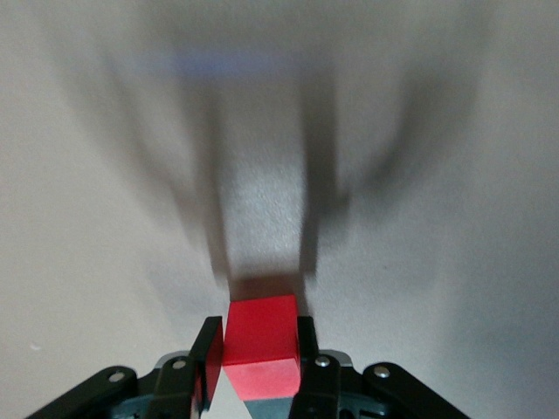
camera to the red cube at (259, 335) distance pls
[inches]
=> about 6.0 inches
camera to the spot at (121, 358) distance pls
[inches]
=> about 8.7 inches
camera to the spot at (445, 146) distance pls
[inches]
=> about 5.2 inches
